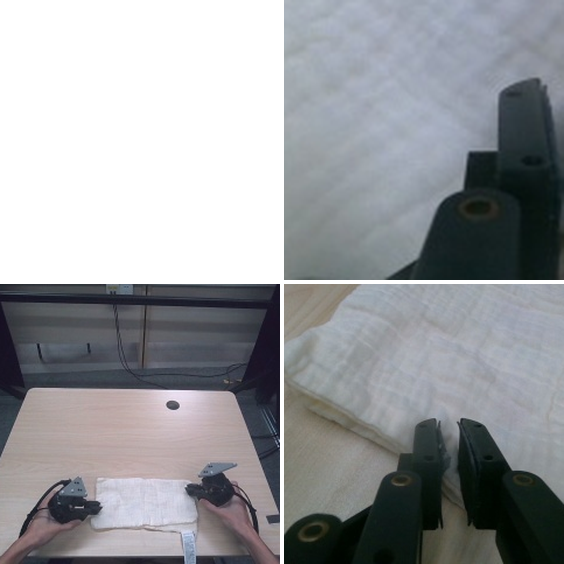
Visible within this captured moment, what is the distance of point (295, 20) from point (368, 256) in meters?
0.058

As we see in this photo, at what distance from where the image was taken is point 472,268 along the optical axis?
0.060 meters

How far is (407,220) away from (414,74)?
3.0 cm

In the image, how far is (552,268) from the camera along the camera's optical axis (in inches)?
3.01

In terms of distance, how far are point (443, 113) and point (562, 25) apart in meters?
0.030

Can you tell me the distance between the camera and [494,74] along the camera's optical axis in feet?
0.341

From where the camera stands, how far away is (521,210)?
0.074 m

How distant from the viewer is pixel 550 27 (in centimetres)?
10.4

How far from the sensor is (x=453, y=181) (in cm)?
9.7

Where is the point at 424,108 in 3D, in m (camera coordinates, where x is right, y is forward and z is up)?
(0.000, 0.105, 0.006)

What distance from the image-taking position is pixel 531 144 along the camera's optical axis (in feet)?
0.256

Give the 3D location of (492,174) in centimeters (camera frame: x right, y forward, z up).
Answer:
(1.1, 8.2, -0.5)

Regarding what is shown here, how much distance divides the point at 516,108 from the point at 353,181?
34mm

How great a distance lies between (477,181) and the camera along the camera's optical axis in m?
0.081

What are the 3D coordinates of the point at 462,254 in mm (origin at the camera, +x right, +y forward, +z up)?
(5, 62, -13)

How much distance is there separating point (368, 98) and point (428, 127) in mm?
15

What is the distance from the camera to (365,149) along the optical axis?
10.4cm
